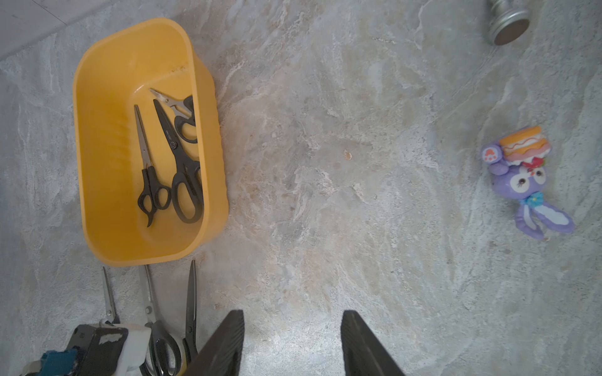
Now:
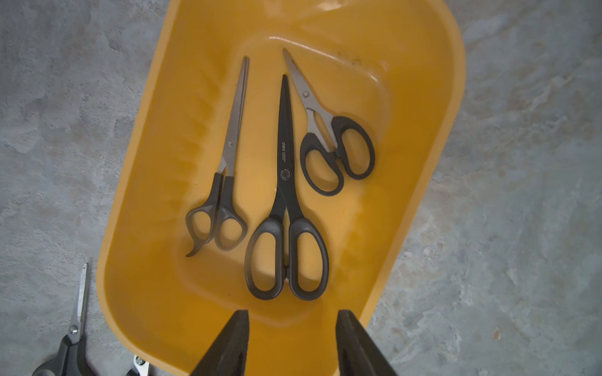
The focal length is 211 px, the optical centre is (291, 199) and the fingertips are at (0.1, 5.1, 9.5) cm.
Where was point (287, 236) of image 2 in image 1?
[191, 178]
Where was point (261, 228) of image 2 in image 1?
[176, 183]
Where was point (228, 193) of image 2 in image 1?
[153, 176]
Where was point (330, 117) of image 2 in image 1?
[182, 102]
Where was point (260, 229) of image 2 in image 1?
[175, 184]
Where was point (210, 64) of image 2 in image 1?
[117, 118]
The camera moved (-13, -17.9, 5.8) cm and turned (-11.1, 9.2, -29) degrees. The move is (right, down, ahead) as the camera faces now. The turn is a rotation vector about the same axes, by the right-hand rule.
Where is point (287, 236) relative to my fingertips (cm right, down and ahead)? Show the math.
In image 1: (191, 178)
Lens distortion: small
With the camera's turn undone = (191, 178) rotated by (11.1, -9.2, 29) degrees = (177, 69)
Parallax in y = 69 - 236 = -167 px
Pixels from centre = 69 - 199 = -130 px
Depth = (focal length × move down - pixels from centre × move ahead) / parallax = (211 × (-17.9) - (-130) × 5.8) / (-167) = (-3776.9 - (-754)) / (-167) = -3022.9 / (-167) = 18.1 cm
Right of the camera ≈ -0.4 cm
Down from the camera ≈ 3.0 cm
Offset = (right, down, depth) - fingertips = (-0.4, 3.0, 18.1) - (0.1, 5.1, 9.5) = (-0.5, -2.1, 8.6) cm
Between the fingers? no
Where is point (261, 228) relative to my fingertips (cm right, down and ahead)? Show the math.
In image 1: (176, 183)
Lens distortion: small
With the camera's turn undone = (176, 183) rotated by (11.1, -9.2, 29) degrees = (158, 65)
Parallax in y = 65 - 228 = -163 px
Pixels from centre = 65 - 199 = -134 px
Depth = (focal length × move down - pixels from centre × move ahead) / parallax = (211 × (-17.9) - (-134) × 5.8) / (-163) = (-3776.9 - (-777.2)) / (-163) = -2999.7 / (-163) = 18.4 cm
Right of the camera = (x - centre x) × depth / focal length = (261 - 291) × 18.4 / 211 = -2.6 cm
Down from the camera = (y - centre y) × depth / focal length = (228 - 199) × 18.4 / 211 = 2.5 cm
Offset = (right, down, depth) - fingertips = (-2.6, 2.5, 18.4) - (0.1, 5.1, 9.5) = (-2.7, -2.6, 8.9) cm
Between the fingers? no
